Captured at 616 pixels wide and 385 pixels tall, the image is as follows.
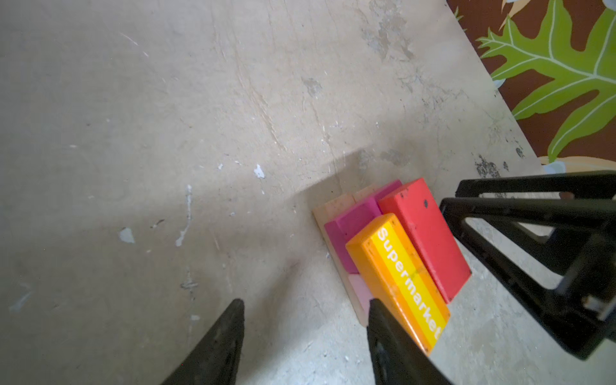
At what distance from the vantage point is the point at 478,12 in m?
0.390

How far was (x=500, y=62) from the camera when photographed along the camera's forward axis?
1.274 feet

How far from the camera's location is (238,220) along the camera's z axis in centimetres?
12.4

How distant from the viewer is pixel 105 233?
98 millimetres

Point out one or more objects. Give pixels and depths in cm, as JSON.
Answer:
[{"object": "red block", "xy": [425, 236], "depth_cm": 12.0}]

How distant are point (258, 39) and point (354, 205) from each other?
138mm

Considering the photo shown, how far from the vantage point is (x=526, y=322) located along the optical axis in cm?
20.8

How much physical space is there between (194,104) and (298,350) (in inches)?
5.74

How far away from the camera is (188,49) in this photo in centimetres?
14.0

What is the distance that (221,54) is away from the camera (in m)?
0.149

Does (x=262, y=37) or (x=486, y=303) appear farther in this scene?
(x=486, y=303)

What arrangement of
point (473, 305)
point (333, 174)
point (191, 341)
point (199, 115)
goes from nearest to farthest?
point (191, 341), point (199, 115), point (333, 174), point (473, 305)

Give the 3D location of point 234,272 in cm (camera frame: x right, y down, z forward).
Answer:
(-3.9, 4.1, 11.5)

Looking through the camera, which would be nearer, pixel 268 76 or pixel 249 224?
pixel 249 224

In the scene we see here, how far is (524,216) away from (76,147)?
0.219m

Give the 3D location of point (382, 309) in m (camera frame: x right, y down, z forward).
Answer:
(0.030, 0.044, 0.086)

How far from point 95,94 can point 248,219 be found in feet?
0.325

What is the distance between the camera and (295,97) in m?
0.166
